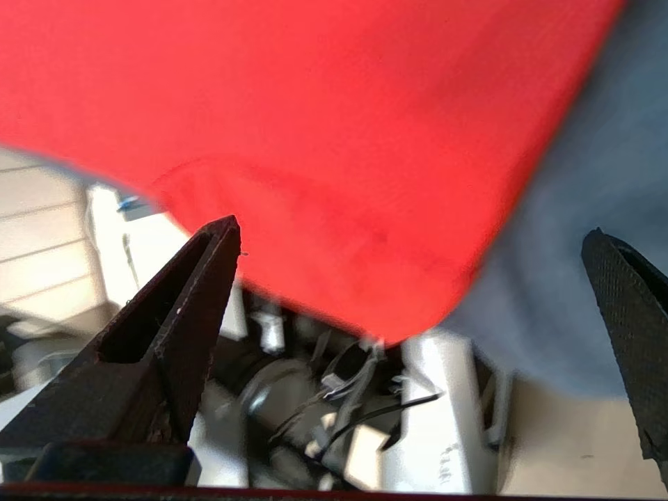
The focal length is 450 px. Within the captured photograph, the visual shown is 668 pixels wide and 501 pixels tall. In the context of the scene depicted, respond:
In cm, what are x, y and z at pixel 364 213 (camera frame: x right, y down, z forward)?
(1.1, -1.3, 15.2)

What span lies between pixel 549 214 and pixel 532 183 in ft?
0.035

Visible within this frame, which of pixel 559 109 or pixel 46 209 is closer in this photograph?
pixel 559 109

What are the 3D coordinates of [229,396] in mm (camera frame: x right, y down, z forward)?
(-103, 146, 457)

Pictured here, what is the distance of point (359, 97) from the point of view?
0.135 metres

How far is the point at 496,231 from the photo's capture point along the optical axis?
14.5 cm

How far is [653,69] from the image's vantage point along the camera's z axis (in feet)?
0.327

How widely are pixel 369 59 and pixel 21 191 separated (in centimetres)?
156.3

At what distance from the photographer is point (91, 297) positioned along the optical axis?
1640 mm

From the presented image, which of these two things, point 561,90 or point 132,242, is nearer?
point 561,90

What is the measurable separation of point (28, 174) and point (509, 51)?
159.3cm

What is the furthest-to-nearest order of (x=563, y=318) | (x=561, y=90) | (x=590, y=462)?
(x=590, y=462), (x=563, y=318), (x=561, y=90)

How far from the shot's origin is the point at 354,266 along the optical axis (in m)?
0.169

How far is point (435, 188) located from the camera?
0.133 metres

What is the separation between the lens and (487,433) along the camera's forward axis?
2.048 ft

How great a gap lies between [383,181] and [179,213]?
0.427 ft

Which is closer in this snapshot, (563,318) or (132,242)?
(563,318)

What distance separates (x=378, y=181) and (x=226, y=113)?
73 millimetres

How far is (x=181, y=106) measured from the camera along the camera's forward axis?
0.643ft

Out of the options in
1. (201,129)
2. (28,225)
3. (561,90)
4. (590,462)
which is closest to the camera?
(561,90)

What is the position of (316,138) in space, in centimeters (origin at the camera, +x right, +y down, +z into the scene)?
(-0.5, -3.8, 15.3)

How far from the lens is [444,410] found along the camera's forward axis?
1.931 ft

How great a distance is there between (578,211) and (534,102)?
35 millimetres
